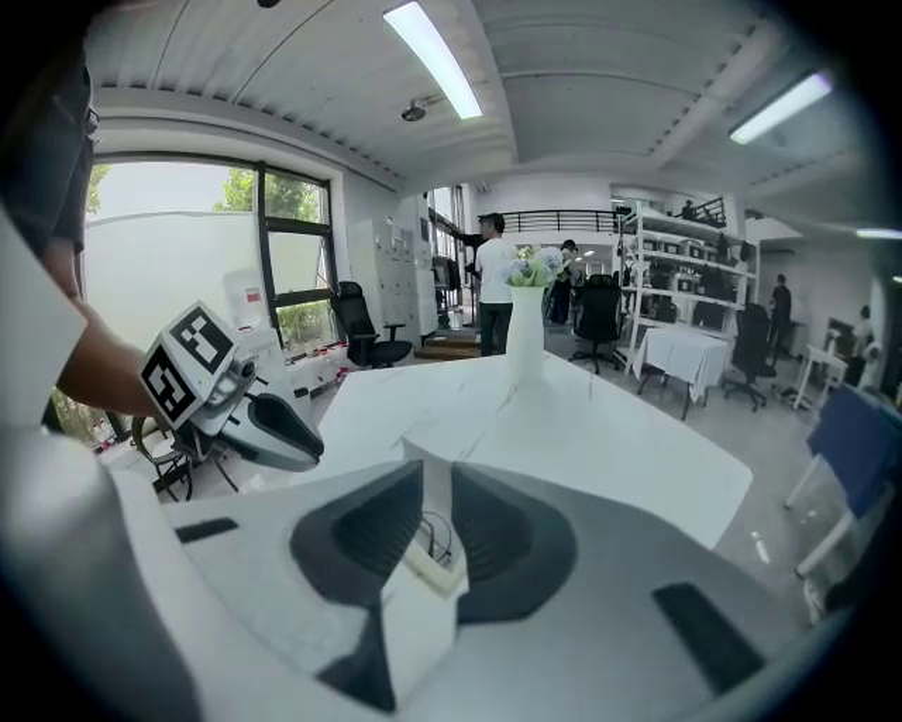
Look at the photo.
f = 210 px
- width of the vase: 83 mm.
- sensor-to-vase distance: 477 mm.
